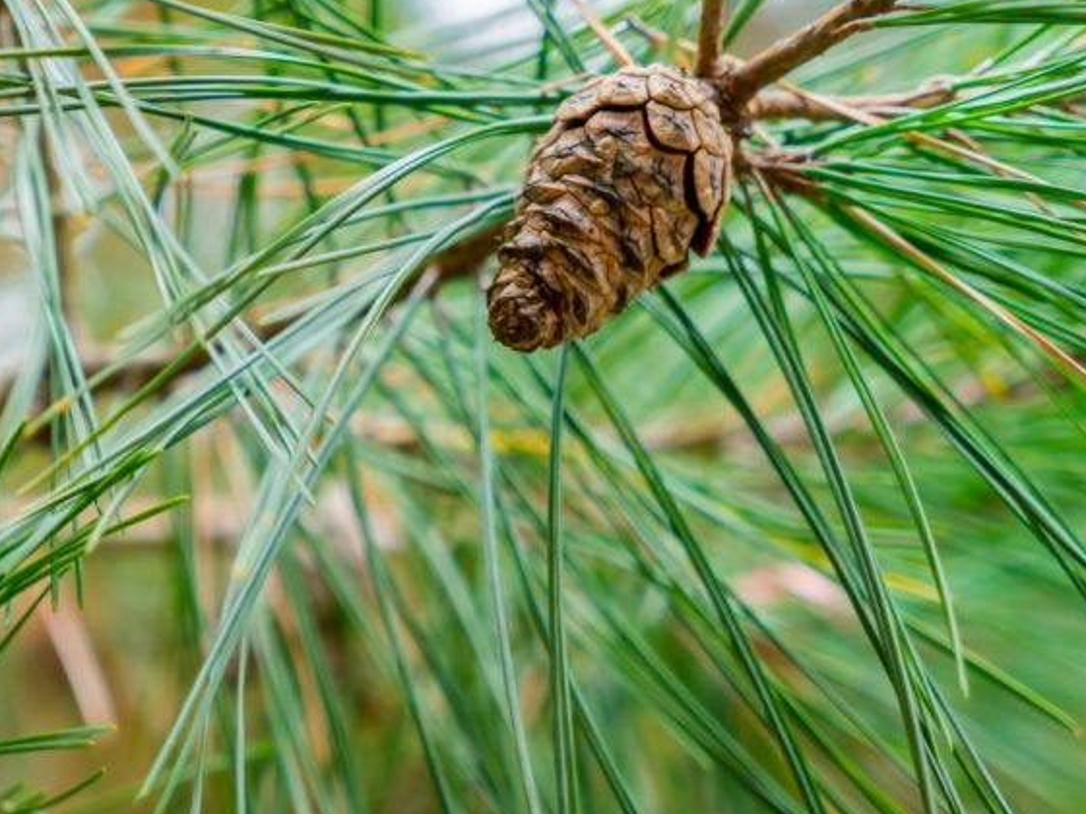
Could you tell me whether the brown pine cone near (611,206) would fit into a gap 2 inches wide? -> Yep.
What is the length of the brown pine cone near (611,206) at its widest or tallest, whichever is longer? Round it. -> 2 inches.
